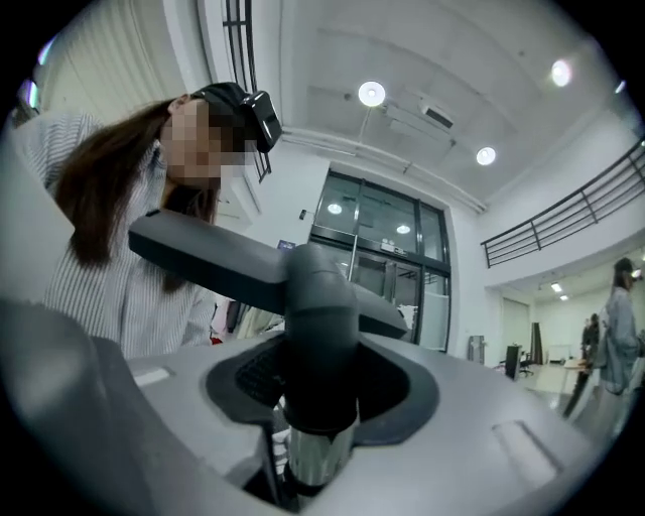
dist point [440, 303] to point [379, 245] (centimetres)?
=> 207
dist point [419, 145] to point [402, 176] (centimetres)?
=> 97
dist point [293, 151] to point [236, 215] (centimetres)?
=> 224
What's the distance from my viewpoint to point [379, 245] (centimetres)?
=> 308
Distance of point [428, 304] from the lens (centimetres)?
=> 293
